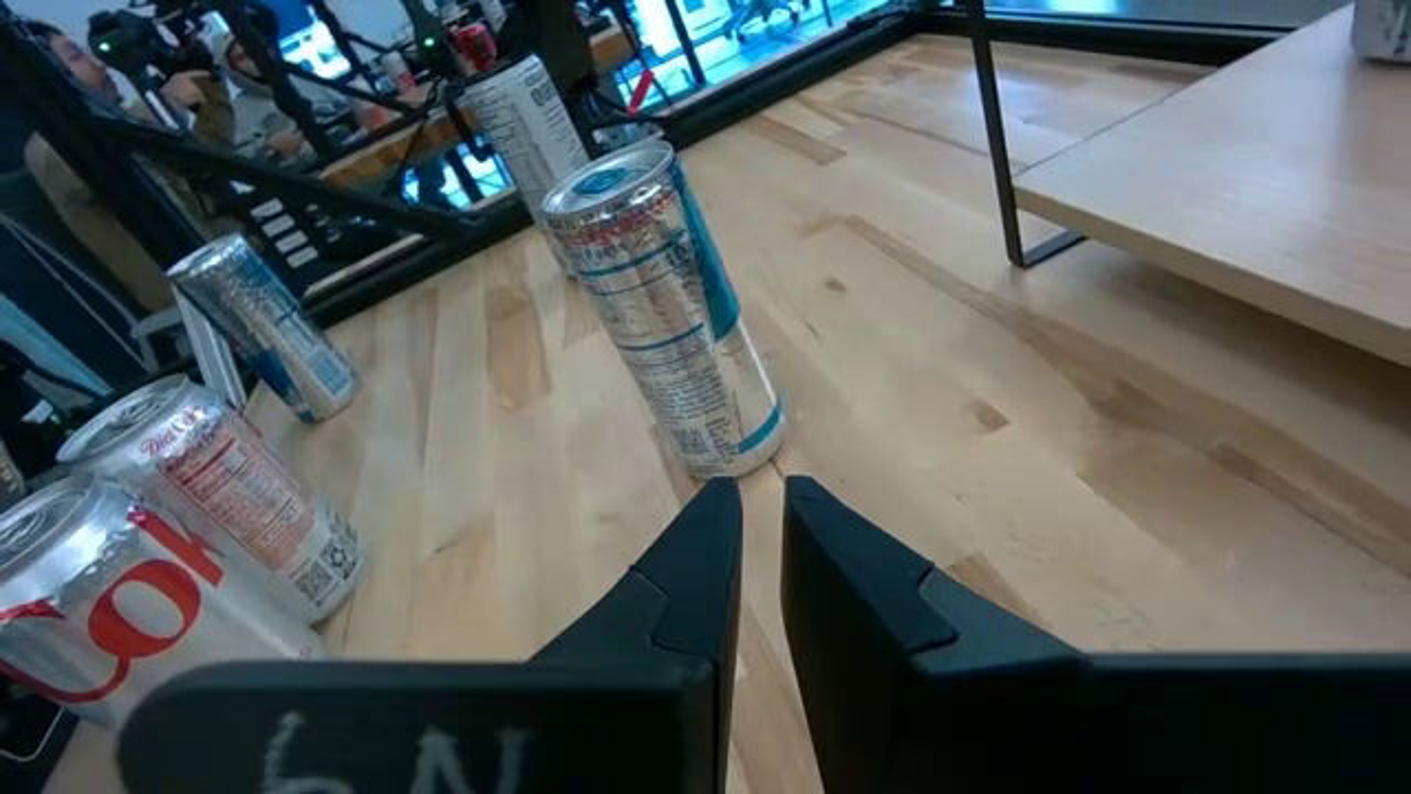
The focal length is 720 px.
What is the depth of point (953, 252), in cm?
35.8
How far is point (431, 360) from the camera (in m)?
0.515
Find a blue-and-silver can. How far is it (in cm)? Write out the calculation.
Location: (223, 276)
Endpoints: (240, 354), (296, 303)
Size in the image = √((296 - 240)² + (354 - 303)²) = 76 px
Real size ≈ 5.0 cm
Depth = focal length · real size / size in the image = 720 · 5.0 / 76 = 47.4 cm
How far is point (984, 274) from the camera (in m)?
0.335
